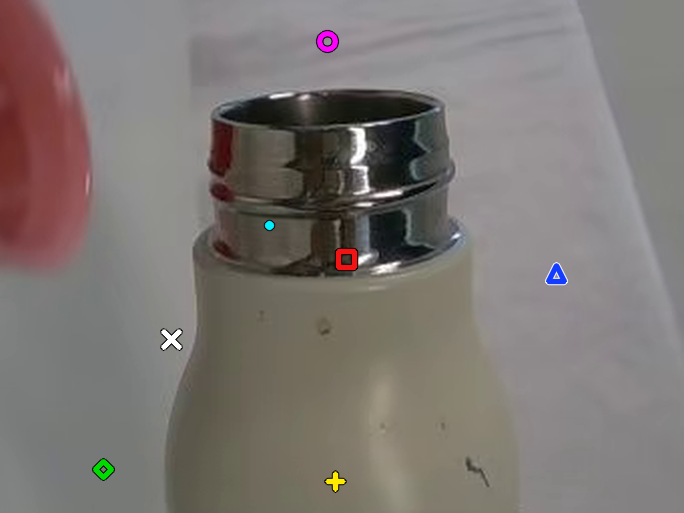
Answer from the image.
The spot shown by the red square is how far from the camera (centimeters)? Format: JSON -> {"estimate_cm": 13}
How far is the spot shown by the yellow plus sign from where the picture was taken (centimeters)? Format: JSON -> {"estimate_cm": 13}
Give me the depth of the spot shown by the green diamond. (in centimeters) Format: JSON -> {"estimate_cm": 33}
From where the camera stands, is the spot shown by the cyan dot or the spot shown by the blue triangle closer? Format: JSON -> {"estimate": "spot shown by the cyan dot"}
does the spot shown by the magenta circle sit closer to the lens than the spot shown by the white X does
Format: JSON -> {"estimate": false}
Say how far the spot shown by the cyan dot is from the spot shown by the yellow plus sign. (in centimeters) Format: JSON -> {"estimate_cm": 4}
